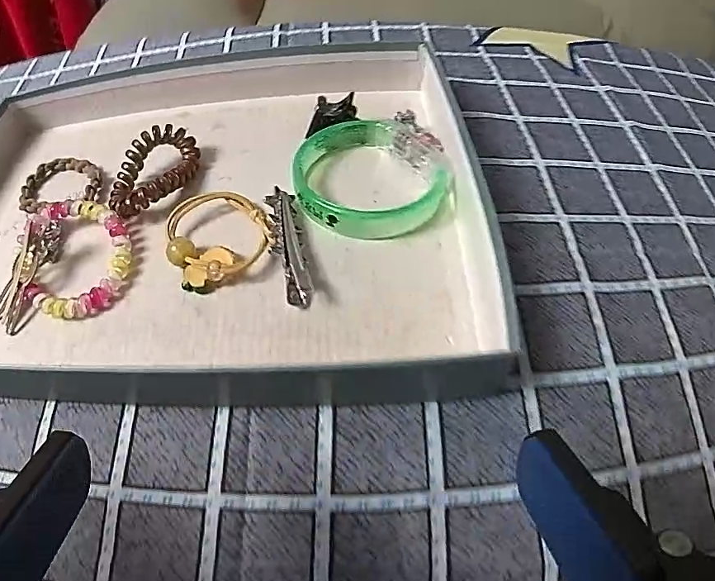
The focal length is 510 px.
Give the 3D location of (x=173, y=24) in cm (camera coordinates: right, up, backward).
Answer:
(-22.1, 33.4, -54.2)

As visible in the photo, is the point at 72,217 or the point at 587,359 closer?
the point at 587,359

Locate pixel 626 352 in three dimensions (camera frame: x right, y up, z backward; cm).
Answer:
(11.6, -2.6, -19.6)

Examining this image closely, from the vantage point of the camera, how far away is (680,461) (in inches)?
6.54

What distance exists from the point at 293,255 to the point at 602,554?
168mm

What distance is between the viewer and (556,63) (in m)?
0.34

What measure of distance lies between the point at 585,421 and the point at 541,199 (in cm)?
11.9

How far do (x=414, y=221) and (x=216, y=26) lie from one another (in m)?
0.48

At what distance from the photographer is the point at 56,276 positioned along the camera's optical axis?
0.22 meters

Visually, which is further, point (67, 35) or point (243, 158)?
point (67, 35)

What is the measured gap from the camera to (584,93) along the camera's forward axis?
12.32 inches

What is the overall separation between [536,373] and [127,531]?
166mm

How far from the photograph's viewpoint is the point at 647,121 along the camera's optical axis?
0.30 metres

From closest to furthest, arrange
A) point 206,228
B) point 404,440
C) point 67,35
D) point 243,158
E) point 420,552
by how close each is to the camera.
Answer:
point 420,552 < point 404,440 < point 206,228 < point 243,158 < point 67,35

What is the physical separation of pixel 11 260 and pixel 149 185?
89 millimetres

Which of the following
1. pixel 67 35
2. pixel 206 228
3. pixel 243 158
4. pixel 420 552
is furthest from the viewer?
pixel 67 35

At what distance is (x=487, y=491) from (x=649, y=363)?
0.09m

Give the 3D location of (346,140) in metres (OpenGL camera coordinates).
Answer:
(-0.005, 0.079, -0.263)

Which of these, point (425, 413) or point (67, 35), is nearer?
point (425, 413)

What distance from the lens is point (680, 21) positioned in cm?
56.3

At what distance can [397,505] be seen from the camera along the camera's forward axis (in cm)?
16.3

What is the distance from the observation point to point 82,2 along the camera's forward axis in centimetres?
64.9

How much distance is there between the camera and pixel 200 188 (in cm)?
25.0
